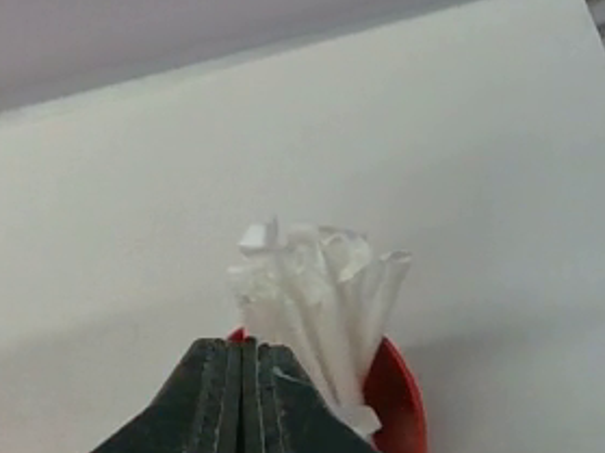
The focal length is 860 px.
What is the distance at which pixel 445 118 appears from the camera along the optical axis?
57.6 cm

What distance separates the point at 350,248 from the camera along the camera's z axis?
0.326m

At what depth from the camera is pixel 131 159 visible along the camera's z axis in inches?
23.43

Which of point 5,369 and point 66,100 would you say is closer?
point 5,369

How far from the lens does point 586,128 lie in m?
0.562

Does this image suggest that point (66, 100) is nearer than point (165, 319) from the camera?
No

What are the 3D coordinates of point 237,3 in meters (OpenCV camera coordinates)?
(-0.044, -0.150, 0.569)

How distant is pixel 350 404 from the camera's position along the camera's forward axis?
350 mm

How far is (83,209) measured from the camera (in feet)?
1.926

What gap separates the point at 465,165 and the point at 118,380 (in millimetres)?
264

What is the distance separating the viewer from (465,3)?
0.602 metres

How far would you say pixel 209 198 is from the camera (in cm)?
57.8

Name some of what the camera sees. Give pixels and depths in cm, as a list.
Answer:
- red cup held white straws (315,285): 32.6 cm

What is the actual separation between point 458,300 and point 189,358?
428mm

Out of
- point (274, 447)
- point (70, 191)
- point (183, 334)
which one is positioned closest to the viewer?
point (274, 447)

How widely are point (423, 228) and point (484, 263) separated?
4.3cm

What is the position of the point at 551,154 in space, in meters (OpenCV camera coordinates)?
(0.159, -0.046, 0.559)

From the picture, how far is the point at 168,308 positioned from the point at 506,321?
0.699 feet
